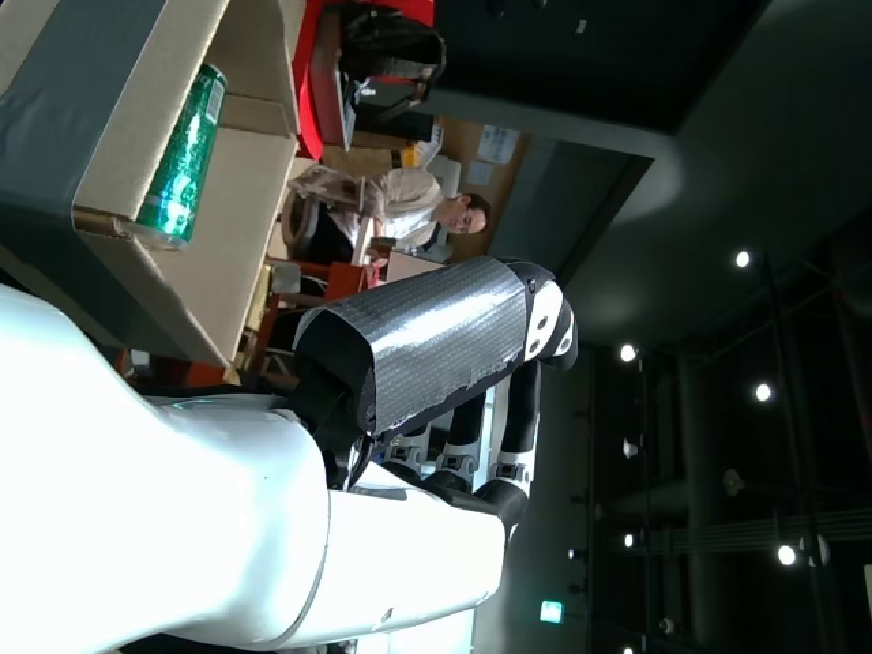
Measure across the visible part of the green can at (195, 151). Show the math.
True size ≈ 12.9 cm
Edge pixels: (154, 247), (225, 83)
Apparent size = √((225 - 154)² + (247 - 83)²) = 179 px
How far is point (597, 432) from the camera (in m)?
5.572
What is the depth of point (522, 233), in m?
4.959
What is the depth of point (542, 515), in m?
5.484
